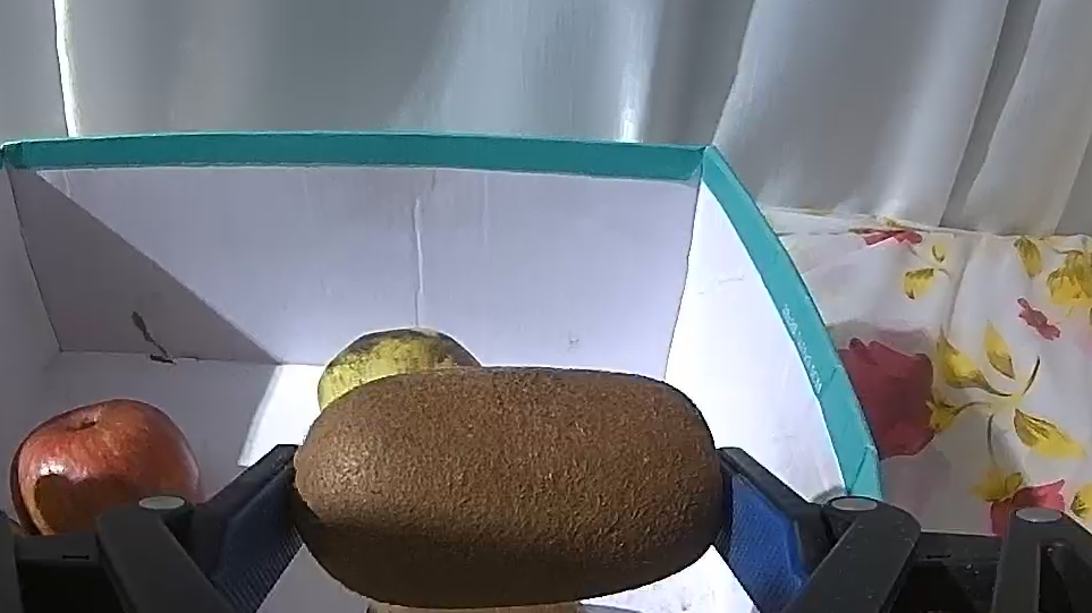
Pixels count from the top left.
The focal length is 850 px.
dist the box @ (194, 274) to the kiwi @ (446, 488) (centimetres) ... 24.5
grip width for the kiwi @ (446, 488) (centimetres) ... 3.5
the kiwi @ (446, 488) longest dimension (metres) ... 0.063
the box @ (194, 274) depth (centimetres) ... 32.6
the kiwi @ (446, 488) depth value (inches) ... 4.5
